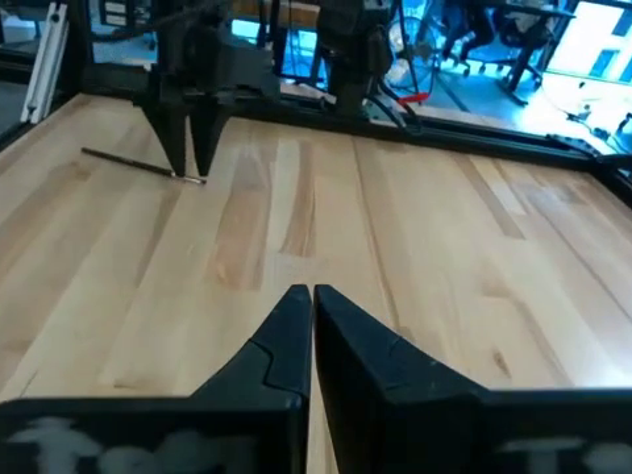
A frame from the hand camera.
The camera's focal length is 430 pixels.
**How much larger is the depth of the spot at [510, 169] than that of the spot at [0, 350]? Answer in a sentence.**
Depth difference is 36.9cm.

**Check which of the spot at [553, 23] and the spot at [327, 435] is farther from the camera. Answer in a sentence.**
The spot at [553, 23], it's more distant.

**Give me the range from the camera to the spot at [149, 258]. Tell me briefly.**
32.1cm from the camera.

